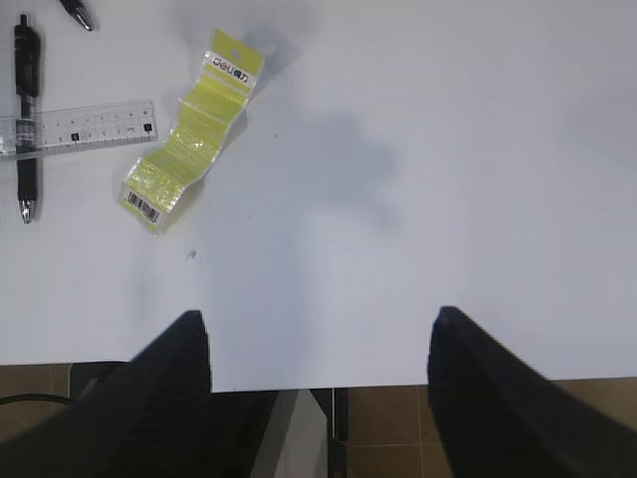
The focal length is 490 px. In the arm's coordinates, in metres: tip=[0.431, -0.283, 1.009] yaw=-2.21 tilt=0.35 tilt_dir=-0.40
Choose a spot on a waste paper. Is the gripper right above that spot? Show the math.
Waste paper: pixel (194, 134)
Spot straight below the gripper: (336, 227)
Gap right in the image ≈ -0.099 m
Gap up in the image ≈ 0.065 m
Image right, in the arm's axes = (cos(yaw), sin(yaw)) = (cos(-2.21), sin(-2.21)) = (-0.597, -0.803)
Image up, in the arm's axes = (-sin(yaw), cos(yaw)) = (0.803, -0.597)
Move = gap right · image right + gap up · image up = -0.099 · (-0.597, -0.803) + 0.065 · (0.803, -0.597) = (0.111, 0.041) m
New position = tip + move = (0.431, -0.283) + (0.111, 0.041) = (0.542, -0.242) m
Length of the move = √(0.111² + 0.041²) = 0.118 m
Lined up (within 0.02 m)? 0.118 ≥ 0.02, so no
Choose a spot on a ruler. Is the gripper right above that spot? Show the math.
Ruler: pixel (81, 128)
Spot straight below the gripper: (336, 227)
Gap right in the image ≈ -0.181 m
Gap up in the image ≈ 0.069 m
Image right, in the arm's axes = (cos(yaw), sin(yaw)) = (cos(-2.21), sin(-2.21)) = (-0.597, -0.803)
Image up, in the arm's axes = (-sin(yaw), cos(yaw)) = (0.803, -0.597)
Move = gap right · image right + gap up · image up = -0.181 · (-0.597, -0.803) + 0.069 · (0.803, -0.597) = (0.163, 0.104) m
New position = tip + move = (0.431, -0.283) + (0.163, 0.104) = (0.594, -0.179) m
Length of the move = √(0.163² + 0.104²) = 0.193 m
Lined up (within 0.02 m)? 0.193 ≥ 0.02, so no
